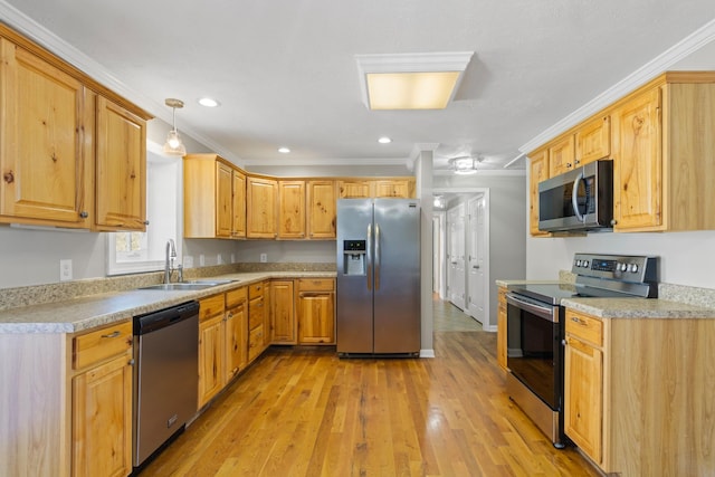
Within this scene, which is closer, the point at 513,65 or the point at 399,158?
the point at 513,65

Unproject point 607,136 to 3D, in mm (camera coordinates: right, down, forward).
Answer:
(1644, -669, 2289)

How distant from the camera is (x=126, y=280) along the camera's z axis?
252 cm

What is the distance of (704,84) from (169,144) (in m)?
3.28

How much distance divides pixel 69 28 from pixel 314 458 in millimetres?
2740

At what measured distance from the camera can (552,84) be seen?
2.44 metres

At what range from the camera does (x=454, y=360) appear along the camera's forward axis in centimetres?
379

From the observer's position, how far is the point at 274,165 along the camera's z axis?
468cm

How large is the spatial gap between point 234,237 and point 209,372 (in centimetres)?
161

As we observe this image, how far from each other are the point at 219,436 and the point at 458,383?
6.61ft

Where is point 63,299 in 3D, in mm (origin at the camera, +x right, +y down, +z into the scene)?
(-1711, 357, 2021)

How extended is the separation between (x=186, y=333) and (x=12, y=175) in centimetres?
119

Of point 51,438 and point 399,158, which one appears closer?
point 51,438

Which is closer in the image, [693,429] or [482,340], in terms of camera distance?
[693,429]

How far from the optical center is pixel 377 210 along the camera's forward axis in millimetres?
3807

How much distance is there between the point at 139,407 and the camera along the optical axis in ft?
5.87

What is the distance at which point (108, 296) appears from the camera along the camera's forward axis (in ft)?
7.08

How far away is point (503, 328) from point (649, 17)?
2.31 meters

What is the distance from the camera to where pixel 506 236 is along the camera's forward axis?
5086mm

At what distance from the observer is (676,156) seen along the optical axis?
1.85 meters

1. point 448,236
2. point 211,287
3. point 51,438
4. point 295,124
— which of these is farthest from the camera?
point 448,236

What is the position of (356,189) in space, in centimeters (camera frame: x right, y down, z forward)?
(-1, -62, 438)

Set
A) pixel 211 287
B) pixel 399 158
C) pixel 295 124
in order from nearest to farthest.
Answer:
pixel 211 287, pixel 295 124, pixel 399 158
